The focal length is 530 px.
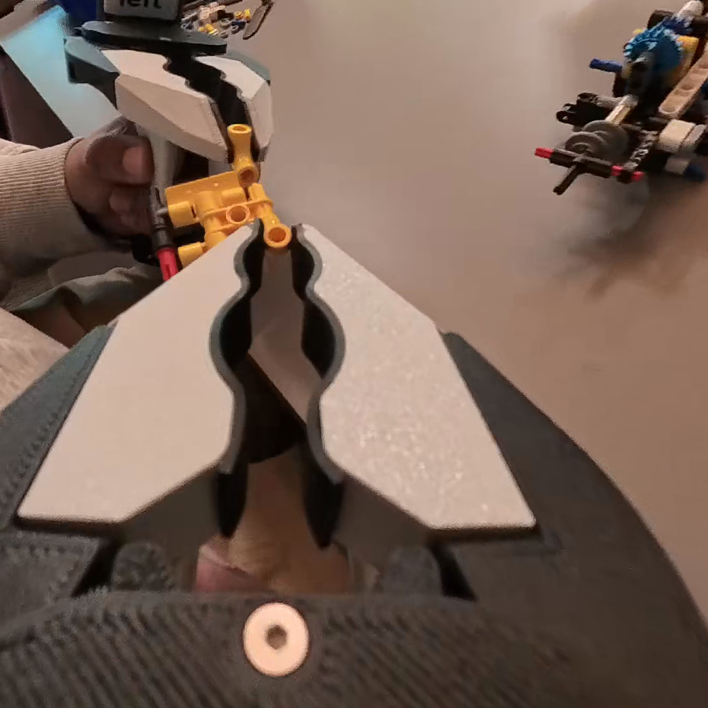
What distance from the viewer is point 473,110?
1.033ft

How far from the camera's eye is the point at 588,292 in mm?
242

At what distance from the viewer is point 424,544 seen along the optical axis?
6.9 centimetres

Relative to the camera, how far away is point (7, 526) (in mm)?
62

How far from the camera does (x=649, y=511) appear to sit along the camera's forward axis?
0.199m

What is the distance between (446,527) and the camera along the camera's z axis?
2.75 inches

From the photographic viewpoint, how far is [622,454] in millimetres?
209

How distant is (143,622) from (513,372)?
0.646 ft

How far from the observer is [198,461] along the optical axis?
7.1cm

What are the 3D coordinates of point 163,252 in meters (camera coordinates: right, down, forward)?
(-0.059, -0.032, 0.153)

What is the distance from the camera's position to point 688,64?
237 millimetres

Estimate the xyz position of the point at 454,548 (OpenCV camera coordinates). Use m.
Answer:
(0.011, 0.022, 0.068)

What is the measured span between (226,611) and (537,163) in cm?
28.3

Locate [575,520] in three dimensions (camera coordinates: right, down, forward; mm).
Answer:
(26, 19, 73)
